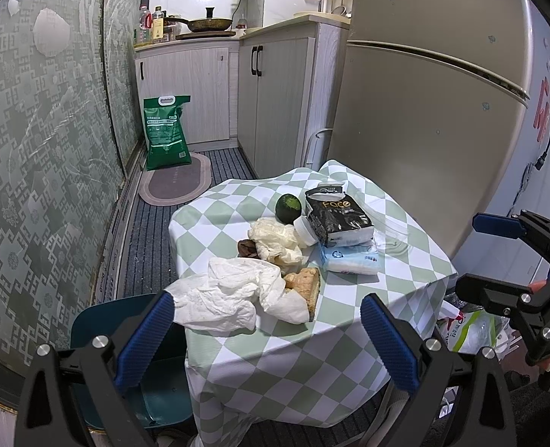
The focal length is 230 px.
**From the camera's point of view, which is nearer: the cream crumpled wad at (279, 238) or pixel (311, 96)? Reply in plain English.**
the cream crumpled wad at (279, 238)

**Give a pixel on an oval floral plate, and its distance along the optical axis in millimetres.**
No oval floral plate in view, so I can't say.

**At which pixel can you see a green fruit, and how far away, in millimetres?**
(288, 205), 246 millimetres

**How far does pixel (190, 199) lie from the point of view of this shot? Reply in plain English.**
The depth is 1005 millimetres.

**Please report the distance between the lens and pixel (165, 405). Reply in plain English.**
It's about 387 millimetres away.

**Where in the image can you see the blue pack?**
(351, 259)

**Find a green sack and give the pixel.**
(167, 132)

